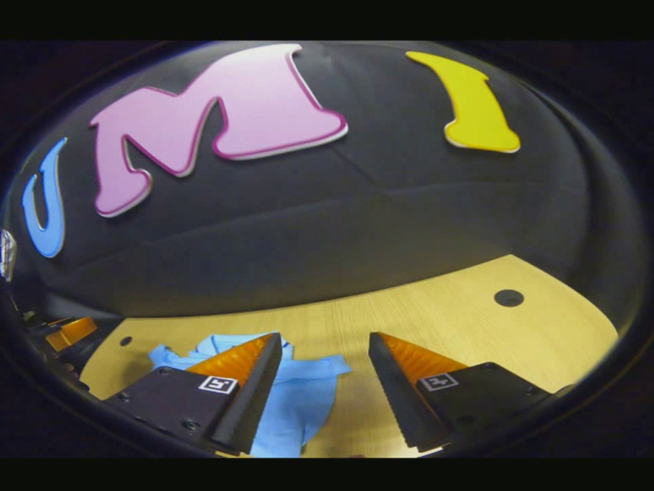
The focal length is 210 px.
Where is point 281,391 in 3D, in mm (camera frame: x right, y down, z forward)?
(-59, 213, 196)

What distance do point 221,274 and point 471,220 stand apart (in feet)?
1.504

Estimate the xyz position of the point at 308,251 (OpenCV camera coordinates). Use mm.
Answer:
(-27, 10, 310)

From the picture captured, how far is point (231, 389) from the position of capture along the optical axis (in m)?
0.057

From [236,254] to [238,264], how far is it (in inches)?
0.93

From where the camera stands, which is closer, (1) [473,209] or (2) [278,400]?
(2) [278,400]

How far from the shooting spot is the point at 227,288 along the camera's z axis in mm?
338

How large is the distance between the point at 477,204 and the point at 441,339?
0.262m

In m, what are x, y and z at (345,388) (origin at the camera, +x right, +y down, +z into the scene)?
(0.025, 0.200, 0.195)

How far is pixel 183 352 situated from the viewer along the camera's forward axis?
28.8 cm

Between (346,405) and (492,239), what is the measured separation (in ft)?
1.469

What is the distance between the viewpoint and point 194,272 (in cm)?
30.1

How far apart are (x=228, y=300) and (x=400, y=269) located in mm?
338

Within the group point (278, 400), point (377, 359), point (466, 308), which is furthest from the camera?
point (466, 308)

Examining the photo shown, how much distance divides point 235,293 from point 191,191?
229mm

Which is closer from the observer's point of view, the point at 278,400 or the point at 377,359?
the point at 377,359

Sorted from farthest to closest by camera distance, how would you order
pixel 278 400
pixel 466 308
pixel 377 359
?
pixel 466 308 → pixel 278 400 → pixel 377 359

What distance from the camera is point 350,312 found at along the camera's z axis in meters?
0.345

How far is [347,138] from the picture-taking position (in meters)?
0.210

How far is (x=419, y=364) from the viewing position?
0.086 metres

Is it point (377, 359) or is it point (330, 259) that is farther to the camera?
point (330, 259)

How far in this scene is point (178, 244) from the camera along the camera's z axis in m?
0.261

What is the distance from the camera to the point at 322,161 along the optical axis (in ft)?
0.741
